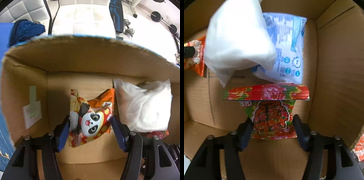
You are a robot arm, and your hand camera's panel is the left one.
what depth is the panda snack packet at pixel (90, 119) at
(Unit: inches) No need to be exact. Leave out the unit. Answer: 4
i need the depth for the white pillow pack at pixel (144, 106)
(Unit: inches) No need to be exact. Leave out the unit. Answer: 4
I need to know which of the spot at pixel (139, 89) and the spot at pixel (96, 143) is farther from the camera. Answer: spot at pixel (96, 143)
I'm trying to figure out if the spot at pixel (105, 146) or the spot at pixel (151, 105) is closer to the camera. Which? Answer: spot at pixel (151, 105)
